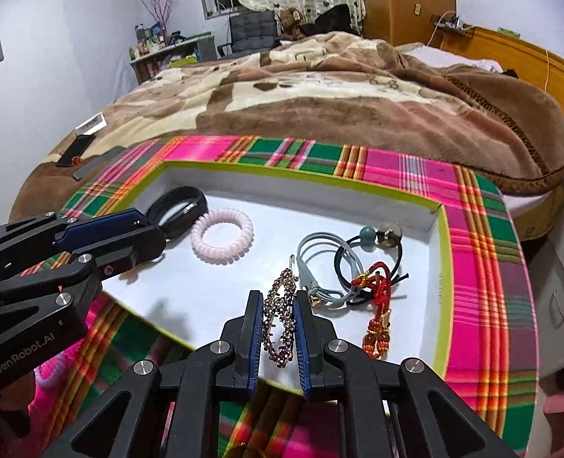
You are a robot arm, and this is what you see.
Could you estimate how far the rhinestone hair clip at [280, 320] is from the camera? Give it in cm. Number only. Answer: 12.6
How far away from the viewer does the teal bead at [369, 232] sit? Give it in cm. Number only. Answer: 17.8
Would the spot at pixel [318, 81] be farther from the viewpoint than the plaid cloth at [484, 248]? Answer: Yes.
